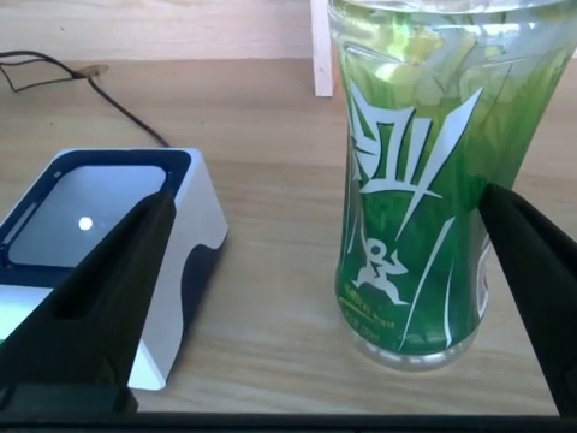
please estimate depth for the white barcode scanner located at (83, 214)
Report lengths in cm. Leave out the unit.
22.0

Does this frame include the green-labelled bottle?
yes

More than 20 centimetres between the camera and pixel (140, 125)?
yes

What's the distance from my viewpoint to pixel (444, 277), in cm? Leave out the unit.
13.6

